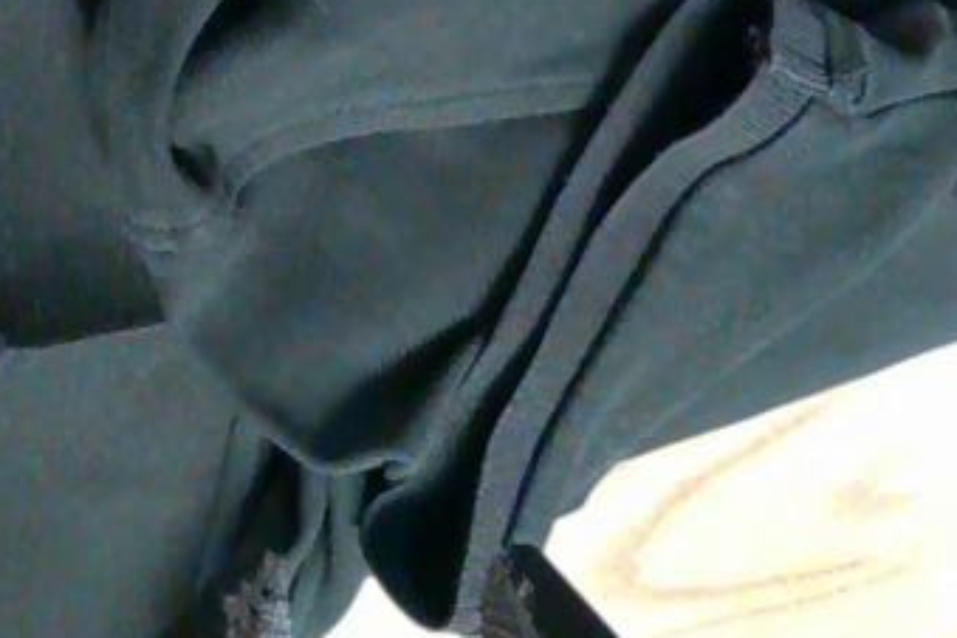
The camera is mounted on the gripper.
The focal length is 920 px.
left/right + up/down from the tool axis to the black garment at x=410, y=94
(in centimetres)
right: 0.5, then up: 2.1

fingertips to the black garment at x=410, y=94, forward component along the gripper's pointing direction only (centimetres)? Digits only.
11.4

